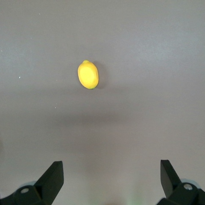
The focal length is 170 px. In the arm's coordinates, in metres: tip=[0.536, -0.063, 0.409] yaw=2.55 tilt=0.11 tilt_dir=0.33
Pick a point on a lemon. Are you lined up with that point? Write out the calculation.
Lemon: at (88, 74)
Spot straight below the gripper: (126, 96)
Gap right in the image ≈ -0.112 m
Gap up in the image ≈ 0.075 m
Image right, in the arm's axes = (cos(yaw), sin(yaw)) = (cos(2.55), sin(2.55)) = (-0.830, 0.558)
Image up, in the arm's axes = (-sin(yaw), cos(yaw)) = (-0.558, -0.830)
Move = gap right × image right + gap up × image up = -0.112 × (-0.830, 0.558) + 0.075 × (-0.558, -0.830) = (0.051, -0.125) m
Goal = tip + move = (0.536, -0.063) + (0.051, -0.125) = (0.587, -0.188) m
Distance to move = √(0.051² + (-0.125)²) = 0.135 m
Lined up (within 0.02 m)? 0.135 ≥ 0.02, so no
